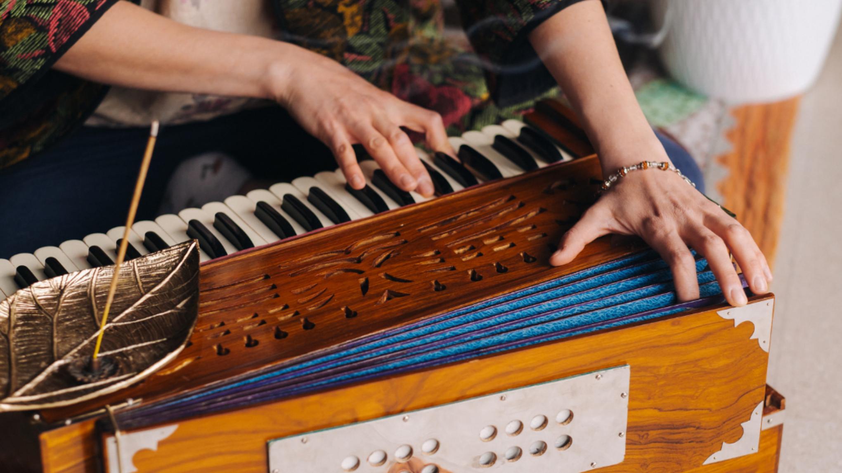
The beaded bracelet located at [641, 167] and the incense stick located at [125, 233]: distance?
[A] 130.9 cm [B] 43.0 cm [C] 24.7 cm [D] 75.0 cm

B

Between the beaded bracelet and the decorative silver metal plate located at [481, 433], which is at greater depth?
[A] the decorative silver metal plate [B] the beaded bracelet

B

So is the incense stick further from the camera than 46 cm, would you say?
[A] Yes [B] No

A

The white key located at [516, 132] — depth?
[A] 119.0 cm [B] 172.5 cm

A

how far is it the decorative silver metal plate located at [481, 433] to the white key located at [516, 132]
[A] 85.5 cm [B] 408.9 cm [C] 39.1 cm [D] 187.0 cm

C

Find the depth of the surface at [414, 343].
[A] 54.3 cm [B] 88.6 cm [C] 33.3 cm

B

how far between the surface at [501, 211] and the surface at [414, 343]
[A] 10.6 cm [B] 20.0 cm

B

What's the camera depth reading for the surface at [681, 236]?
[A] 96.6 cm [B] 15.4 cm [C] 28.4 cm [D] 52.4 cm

A

